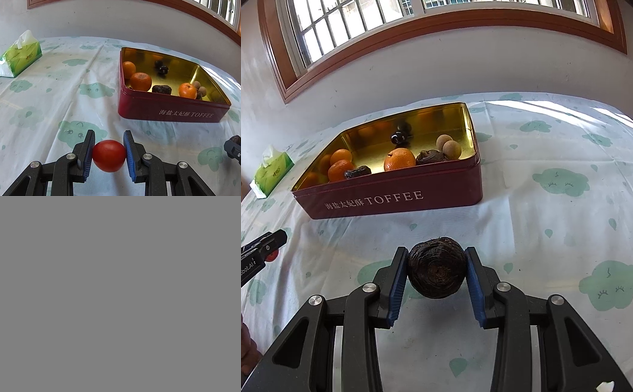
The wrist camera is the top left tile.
Operator: Compared to the red toffee tin at [173, 113], how much farther from the lens is the green tissue pack at [19, 58]? No need to be exact. Don't use digits.
Robot: Four centimetres
Operator: Compared to the spot at pixel [174, 159], how much farther from the lens is the spot at pixel [104, 15]? No need to be exact. Don't use digits.
Robot: Thirty-nine centimetres
Operator: Compared to the cloud-print tablecloth at [29, 106], how much farther from the lens is the spot at pixel [127, 45]? No need to be exact. Don't use digits.
Robot: Twenty-eight centimetres
Operator: what is distance of the red tomato at [109, 155] to the camera
No need to be exact. Don't use digits.
Robot: Nine centimetres
Operator: Is the camera more than 2.7 centimetres away from the spot at pixel [173, 181]? Return a boolean.
Robot: True
Operator: So how far away from us is the spot at pixel [125, 8] in this picture? No need to be exact. Don't use digits.
Robot: Forty-nine centimetres
Operator: Given 5.8 centimetres, is the spot at pixel [101, 146] nearer the camera than that? Return a boolean.
Robot: False
